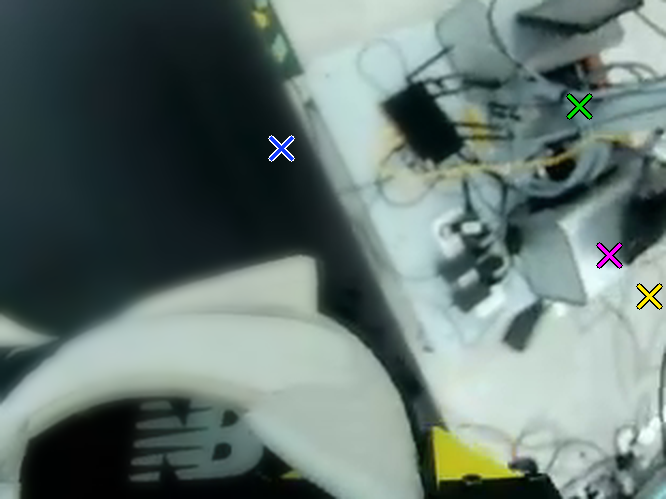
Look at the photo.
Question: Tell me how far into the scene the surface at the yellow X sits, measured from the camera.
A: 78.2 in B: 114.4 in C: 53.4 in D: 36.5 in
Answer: C: 53.4 in

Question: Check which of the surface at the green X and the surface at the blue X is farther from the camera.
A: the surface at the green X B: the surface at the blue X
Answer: A: the surface at the green X

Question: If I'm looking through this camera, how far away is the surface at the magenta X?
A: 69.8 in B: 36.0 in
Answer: B: 36.0 in

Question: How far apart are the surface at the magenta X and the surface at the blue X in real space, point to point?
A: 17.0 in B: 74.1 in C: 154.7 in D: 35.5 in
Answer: D: 35.5 in

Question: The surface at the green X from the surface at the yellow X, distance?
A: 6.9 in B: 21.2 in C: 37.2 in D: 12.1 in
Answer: C: 37.2 in

